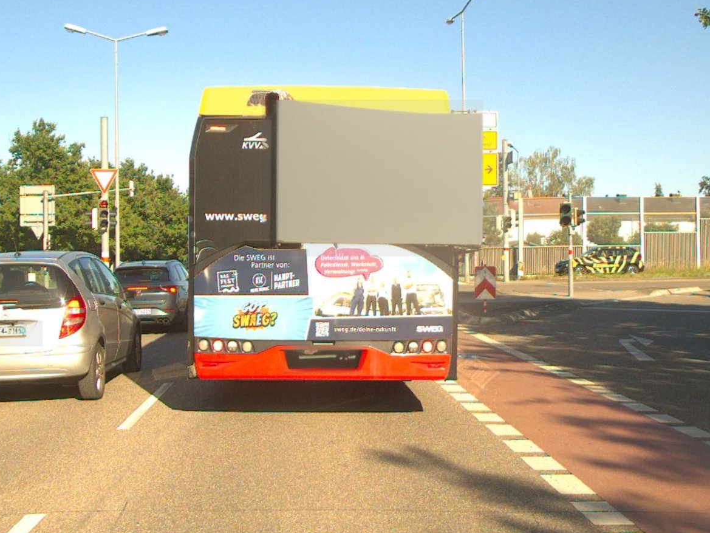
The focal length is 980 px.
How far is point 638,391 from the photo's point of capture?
1157 cm

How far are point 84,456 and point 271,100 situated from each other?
3.56 meters

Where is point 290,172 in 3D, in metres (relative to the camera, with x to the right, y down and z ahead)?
(-0.59, -0.82, 9.03)

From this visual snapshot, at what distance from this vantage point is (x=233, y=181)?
899 centimetres

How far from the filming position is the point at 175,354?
15531mm

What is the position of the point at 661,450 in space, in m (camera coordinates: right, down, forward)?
(2.48, 1.41, 8.01)

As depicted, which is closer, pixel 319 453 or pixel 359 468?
pixel 359 468

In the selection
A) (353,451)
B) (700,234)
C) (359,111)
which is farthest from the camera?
(700,234)

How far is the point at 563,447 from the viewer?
8.02m

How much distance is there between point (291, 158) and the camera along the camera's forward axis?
29.6ft

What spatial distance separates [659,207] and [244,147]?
61.4 meters

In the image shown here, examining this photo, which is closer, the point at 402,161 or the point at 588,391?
the point at 402,161

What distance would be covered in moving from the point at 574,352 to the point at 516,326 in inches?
210

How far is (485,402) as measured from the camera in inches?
412

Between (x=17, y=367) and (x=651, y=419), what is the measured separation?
6.40 m

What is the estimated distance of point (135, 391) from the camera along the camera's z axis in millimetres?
11251

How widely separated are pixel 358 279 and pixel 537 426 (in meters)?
2.10

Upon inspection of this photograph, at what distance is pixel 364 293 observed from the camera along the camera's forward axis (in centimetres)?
908

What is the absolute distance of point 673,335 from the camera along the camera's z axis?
19400 millimetres

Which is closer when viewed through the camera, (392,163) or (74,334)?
(392,163)

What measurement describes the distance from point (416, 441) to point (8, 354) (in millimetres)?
4587

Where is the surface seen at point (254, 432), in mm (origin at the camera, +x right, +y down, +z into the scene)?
(-883, 1393, 8644)

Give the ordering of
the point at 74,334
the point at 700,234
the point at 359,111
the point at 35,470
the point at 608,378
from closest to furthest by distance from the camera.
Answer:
the point at 35,470, the point at 359,111, the point at 74,334, the point at 608,378, the point at 700,234
